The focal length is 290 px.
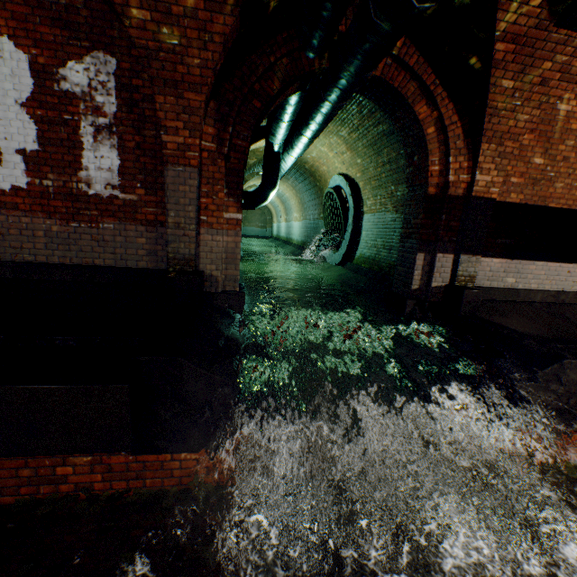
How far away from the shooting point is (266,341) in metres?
3.99

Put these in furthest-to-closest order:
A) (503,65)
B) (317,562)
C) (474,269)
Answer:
1. (474,269)
2. (503,65)
3. (317,562)

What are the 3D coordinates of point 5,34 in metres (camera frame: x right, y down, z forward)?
(-3.66, -3.29, 3.74)

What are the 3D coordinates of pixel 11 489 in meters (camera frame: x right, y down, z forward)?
(-2.59, 1.87, 2.69)

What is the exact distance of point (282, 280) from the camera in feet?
31.6

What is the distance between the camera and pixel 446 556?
3779 millimetres

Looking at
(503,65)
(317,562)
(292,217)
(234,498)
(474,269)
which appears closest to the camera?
(234,498)

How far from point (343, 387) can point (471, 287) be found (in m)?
3.45

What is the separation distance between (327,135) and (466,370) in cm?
813

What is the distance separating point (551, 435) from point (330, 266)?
8.59m

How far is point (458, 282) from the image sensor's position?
17.4 ft

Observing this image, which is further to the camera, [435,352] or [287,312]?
[287,312]

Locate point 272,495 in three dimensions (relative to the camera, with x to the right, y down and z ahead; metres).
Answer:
(-0.17, 2.27, 3.16)

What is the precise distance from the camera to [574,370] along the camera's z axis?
10.9 ft

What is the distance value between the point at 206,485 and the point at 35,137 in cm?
504

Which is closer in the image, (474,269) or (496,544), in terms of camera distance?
(496,544)

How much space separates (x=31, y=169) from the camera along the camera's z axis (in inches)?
161

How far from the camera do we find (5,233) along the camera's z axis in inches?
165

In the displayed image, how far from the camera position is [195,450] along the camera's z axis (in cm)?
280

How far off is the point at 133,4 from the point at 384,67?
3.51m

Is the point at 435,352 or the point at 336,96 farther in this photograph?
the point at 336,96

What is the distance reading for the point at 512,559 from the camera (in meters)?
3.99

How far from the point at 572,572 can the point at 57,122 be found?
9.86 meters
